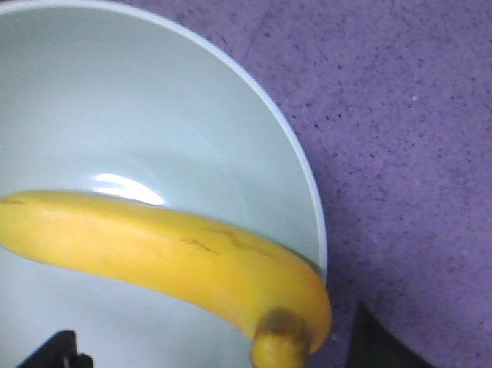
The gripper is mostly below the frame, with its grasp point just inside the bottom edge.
### For the fingers to point straight at the bowl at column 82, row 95, how much horizontal and vertical travel is needed?
A: 2.6 inches right and 1.8 inches down B: 2.6 inches left and 1.8 inches down C: 2.6 inches right and 1.8 inches up D: 2.6 inches left and 1.8 inches up
D: 2.6 inches left and 1.8 inches up

### Along the gripper's pointing direction, how far is the fingertip plane from the yellow banana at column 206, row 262?
A: 3.9 inches B: 5.6 inches
A: 3.9 inches

### Would the tool's pointing direction hit within 0.3 inches of the yellow banana?
A: No B: Yes
A: No

### How far should the end effector advance along its axis to be level with the bowl?
A: 18.0 inches B: 3.6 inches C: 10.5 inches D: 6.2 inches
D: 6.2 inches

